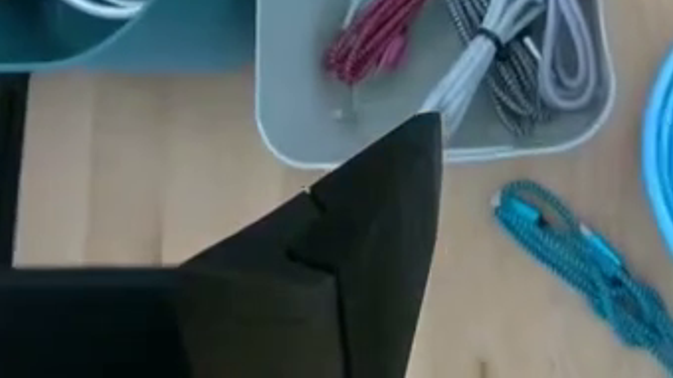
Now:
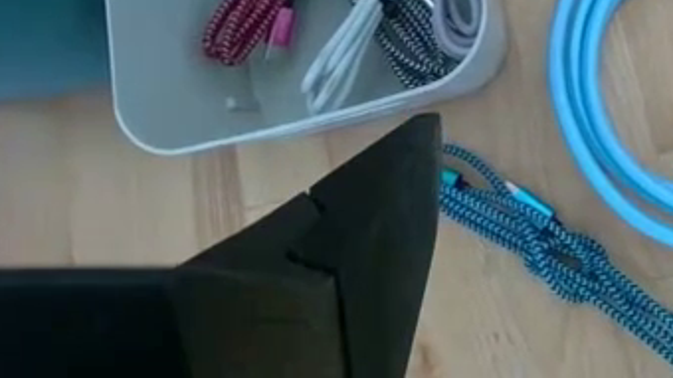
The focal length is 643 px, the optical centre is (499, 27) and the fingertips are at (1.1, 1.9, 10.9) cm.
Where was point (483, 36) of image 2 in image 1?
[588, 97]
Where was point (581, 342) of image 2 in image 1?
out of view
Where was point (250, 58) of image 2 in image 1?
[365, 77]
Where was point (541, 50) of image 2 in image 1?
[636, 114]
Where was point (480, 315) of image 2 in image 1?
[539, 342]
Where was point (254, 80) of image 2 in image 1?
[355, 92]
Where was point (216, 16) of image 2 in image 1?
[343, 34]
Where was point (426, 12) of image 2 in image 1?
[530, 60]
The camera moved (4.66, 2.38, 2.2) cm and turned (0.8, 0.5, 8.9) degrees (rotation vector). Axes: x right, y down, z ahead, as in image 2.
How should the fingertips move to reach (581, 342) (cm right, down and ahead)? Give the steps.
Same point in image 1: out of view, so can't triangulate
Depth ≈ 25.4 cm
Right of the camera = (x - centre x) × depth / focal length = (581 - 499) × 25.4 / 643 = 3.2 cm
Down from the camera = (y - centre y) × depth / focal length = (342 - 27) × 25.4 / 643 = 12.4 cm
From the fingertips = (right, down, depth) - fingertips = (3.2, 12.4, 25.4) - (1.1, 1.9, 10.9) = (2.1, 10.5, 14.5) cm
Between the fingers? no
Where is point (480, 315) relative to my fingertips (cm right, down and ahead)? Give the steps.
Same point in image 1: (539, 342)
Lens distortion: small
With the camera's turn undone = (539, 342) rotated by (-0.8, -0.5, -8.9) degrees = (583, 343)
Shift in x = 583 - 480 = 103 px
Pixels from centre = 583 - 499 = 84 px
Depth = (focal length × move right - pixels from centre × move ahead) / shift = (643 × 4.66 - 84 × 2.2) / 103 = (2996.38 - 184.8) / 103 = 2811.58 / 103 = 27.3 cm
Right of the camera = (x - centre x) × depth / focal length = (480 - 499) × 27.3 / 643 = -0.8 cm
Down from the camera = (y - centre y) × depth / focal length = (315 - 27) × 27.3 / 643 = 12.2 cm
From the fingertips = (right, down, depth) - fingertips = (-0.8, 12.2, 27.3) - (1.1, 1.9, 10.9) = (-1.9, 10.3, 16.4) cm
Between the fingers? no
